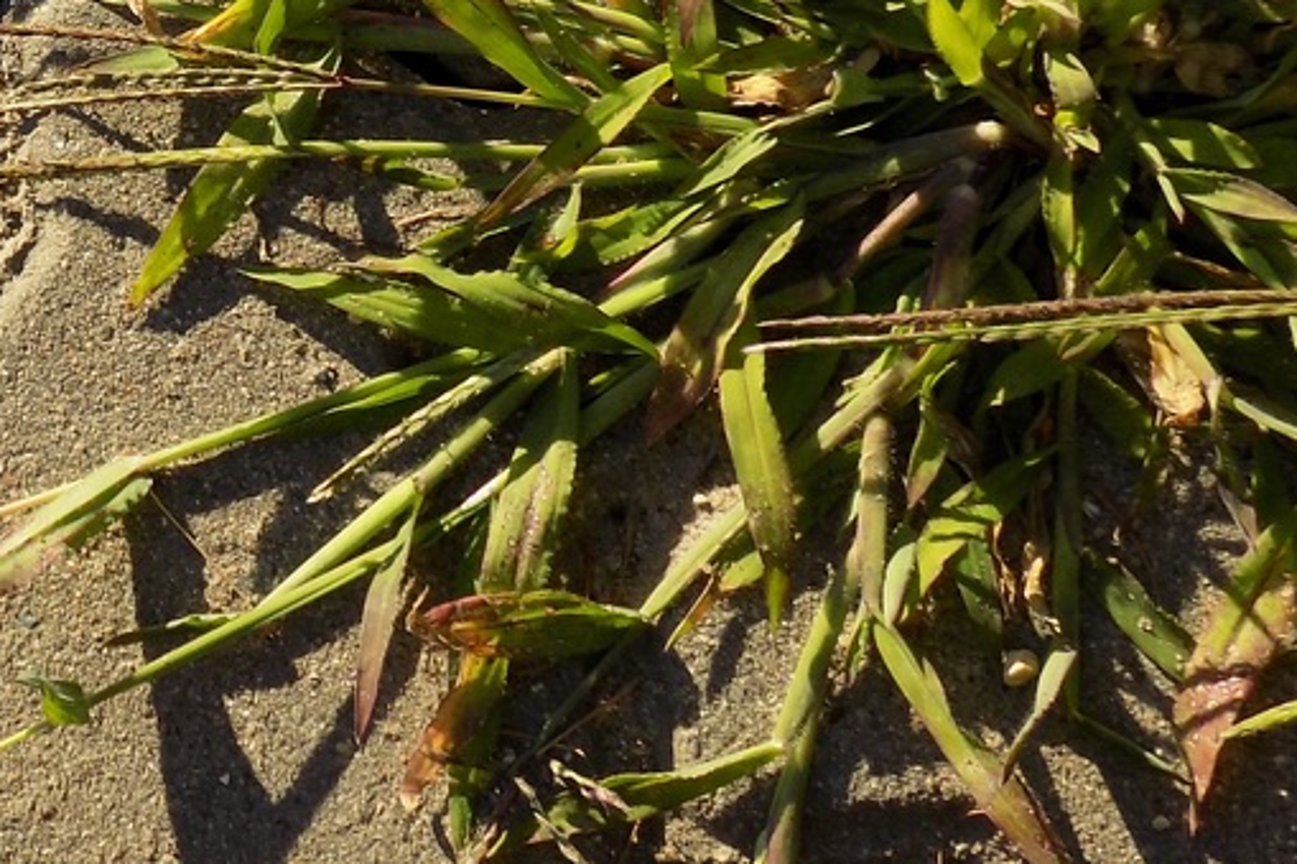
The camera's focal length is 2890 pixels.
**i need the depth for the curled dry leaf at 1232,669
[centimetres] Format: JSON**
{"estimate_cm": 48.5}

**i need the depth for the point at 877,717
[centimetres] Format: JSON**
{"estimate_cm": 51.0}

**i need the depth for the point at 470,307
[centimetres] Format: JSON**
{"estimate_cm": 51.8}

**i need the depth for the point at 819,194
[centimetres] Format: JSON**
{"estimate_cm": 50.5}

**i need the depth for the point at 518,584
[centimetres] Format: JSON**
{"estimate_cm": 51.4}

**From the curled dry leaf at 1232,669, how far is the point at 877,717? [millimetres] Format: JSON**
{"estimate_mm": 61}

